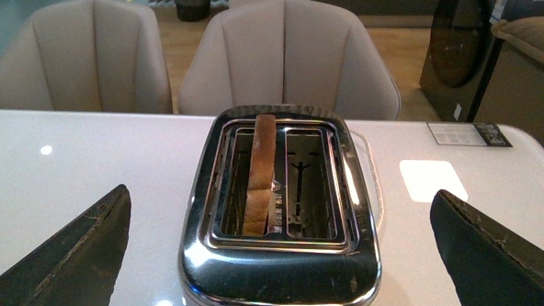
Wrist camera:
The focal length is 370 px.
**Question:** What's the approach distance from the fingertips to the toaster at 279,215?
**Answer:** 13.9 cm

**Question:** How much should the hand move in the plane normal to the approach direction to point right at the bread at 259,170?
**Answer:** left by 0.1 cm, then down by 10.9 cm

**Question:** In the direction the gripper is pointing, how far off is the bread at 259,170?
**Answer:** 15.1 cm

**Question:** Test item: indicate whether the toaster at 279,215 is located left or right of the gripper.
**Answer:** right

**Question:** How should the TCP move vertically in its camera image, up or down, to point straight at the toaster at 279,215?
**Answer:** down

